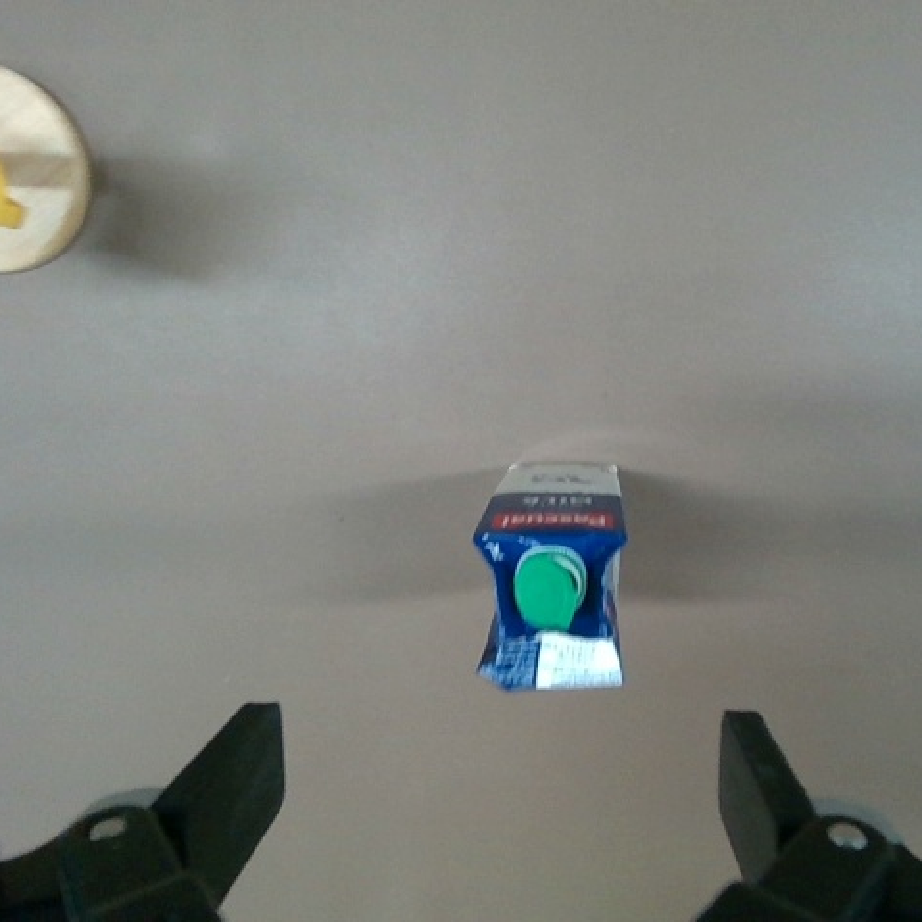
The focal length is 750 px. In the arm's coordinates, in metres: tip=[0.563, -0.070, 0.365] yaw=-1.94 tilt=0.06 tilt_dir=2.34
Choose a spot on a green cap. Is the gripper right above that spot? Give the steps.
Green cap: at (550, 577)
Spot straight below the gripper: (536, 556)
Offset right in the picture ≈ 0.006 m
Offset up in the picture ≈ -0.008 m
Picture right, in the arm's axes = (cos(yaw), sin(yaw)) = (cos(-1.94), sin(-1.94)) = (-0.361, -0.933)
Picture up, in the arm's axes = (-sin(yaw), cos(yaw)) = (0.933, -0.361)
Move = offset right · picture right + offset up · picture up = 0.006 · (-0.361, -0.933) + (-0.008) · (0.933, -0.361) = (-0.010, -0.003) m
Target = tip + move = (0.563, -0.070) + (-0.010, -0.003) = (0.553, -0.073) m
Distance to move = √((-0.010)² + (-0.003)²) = 0.010 m
Lined up (within 0.02 m)? 0.010 < 0.02, so yes
